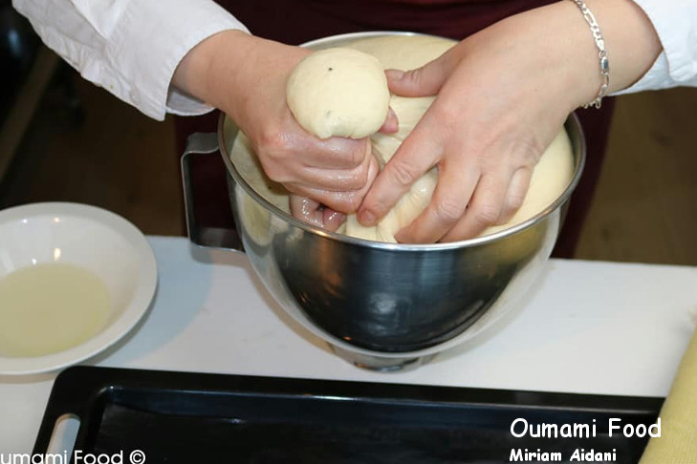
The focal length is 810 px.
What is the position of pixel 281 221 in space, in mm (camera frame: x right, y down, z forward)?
(-49, -8, 600)

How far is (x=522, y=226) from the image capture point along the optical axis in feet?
1.94

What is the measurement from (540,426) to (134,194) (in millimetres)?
1532

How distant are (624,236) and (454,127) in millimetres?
1487

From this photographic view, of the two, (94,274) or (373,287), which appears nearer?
(373,287)

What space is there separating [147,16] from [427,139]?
278 millimetres

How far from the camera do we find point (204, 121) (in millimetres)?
1058

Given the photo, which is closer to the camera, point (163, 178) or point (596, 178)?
point (596, 178)

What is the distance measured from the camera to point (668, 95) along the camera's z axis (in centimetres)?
243

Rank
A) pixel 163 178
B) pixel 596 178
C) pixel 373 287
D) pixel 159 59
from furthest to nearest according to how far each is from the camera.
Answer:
pixel 163 178
pixel 596 178
pixel 159 59
pixel 373 287

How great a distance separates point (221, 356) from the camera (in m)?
0.78

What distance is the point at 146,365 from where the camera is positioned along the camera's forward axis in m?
0.77

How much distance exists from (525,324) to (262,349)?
0.27 metres

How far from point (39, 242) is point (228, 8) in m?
0.36

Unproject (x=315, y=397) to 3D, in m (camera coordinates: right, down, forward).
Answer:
(-0.03, 0.14, 0.70)

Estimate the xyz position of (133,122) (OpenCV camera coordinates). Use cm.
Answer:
(-60, -30, 227)

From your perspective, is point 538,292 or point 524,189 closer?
point 524,189

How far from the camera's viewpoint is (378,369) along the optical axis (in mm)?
773

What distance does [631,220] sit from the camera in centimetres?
204

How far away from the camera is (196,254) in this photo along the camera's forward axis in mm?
889

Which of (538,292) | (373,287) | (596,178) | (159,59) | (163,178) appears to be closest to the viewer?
(373,287)

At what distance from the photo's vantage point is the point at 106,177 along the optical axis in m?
2.08

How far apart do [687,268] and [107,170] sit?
1585 mm
